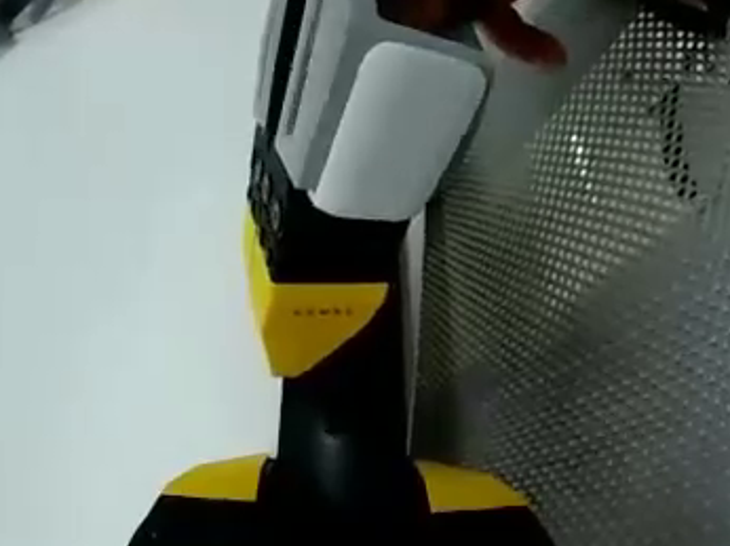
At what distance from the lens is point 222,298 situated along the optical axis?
0.16 metres

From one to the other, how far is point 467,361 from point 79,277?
16.2 centimetres

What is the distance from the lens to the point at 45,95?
252 millimetres

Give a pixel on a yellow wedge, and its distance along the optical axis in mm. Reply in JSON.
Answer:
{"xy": [321, 308], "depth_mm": 97}

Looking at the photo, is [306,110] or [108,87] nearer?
[306,110]

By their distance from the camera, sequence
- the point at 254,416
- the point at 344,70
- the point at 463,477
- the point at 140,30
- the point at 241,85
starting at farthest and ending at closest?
1. the point at 140,30
2. the point at 241,85
3. the point at 254,416
4. the point at 463,477
5. the point at 344,70

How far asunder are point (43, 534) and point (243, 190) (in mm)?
168

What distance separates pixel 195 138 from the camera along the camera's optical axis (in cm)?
21.7

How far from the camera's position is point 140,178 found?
199mm

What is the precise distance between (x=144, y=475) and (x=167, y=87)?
9.08 inches

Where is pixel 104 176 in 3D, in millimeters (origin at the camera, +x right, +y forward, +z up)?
(-136, 200, 48)

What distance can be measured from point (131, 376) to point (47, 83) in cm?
27.7

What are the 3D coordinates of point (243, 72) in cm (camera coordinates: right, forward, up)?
(-7.7, 25.6, 12.6)

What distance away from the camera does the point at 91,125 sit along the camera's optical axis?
227mm

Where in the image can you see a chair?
(726, 351)

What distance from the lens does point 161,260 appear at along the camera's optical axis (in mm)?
172

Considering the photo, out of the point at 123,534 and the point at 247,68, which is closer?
the point at 123,534

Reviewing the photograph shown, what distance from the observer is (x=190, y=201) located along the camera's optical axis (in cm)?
19.0

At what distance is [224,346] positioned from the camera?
151 mm
